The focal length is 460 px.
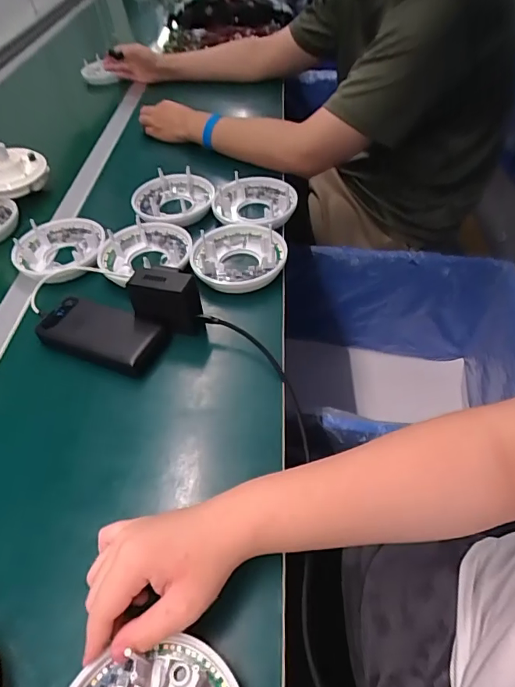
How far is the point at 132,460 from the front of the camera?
1.484 feet

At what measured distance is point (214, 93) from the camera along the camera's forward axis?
110.6 cm

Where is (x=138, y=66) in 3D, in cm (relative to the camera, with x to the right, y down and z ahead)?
(-28.1, -65.4, 108.5)

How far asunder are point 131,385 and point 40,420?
0.334 ft

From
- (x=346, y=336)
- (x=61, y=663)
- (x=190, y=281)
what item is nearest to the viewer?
(x=61, y=663)

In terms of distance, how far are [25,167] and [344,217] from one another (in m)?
0.622

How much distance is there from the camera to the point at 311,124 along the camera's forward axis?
750 millimetres

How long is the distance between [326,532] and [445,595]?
19.5cm

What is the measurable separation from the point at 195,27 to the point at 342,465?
1.377 meters

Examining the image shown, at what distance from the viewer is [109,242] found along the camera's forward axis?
65.5 cm

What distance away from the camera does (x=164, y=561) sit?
12.71 inches

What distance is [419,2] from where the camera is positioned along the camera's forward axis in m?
0.663

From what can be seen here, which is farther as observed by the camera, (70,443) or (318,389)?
(318,389)

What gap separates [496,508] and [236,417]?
0.244m

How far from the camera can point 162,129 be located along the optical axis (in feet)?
2.963

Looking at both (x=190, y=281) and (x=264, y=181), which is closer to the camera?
(x=190, y=281)

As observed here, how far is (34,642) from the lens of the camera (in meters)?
0.358

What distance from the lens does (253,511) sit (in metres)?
0.353

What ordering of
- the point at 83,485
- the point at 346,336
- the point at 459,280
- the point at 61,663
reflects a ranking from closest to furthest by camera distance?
the point at 61,663 → the point at 83,485 → the point at 459,280 → the point at 346,336

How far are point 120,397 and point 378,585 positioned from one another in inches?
13.73

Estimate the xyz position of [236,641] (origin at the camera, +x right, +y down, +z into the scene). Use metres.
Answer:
(-0.016, 0.232, 0.358)

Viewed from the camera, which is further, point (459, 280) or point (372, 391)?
point (372, 391)

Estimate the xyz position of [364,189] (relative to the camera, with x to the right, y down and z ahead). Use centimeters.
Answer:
(21.6, -31.2, 93.0)
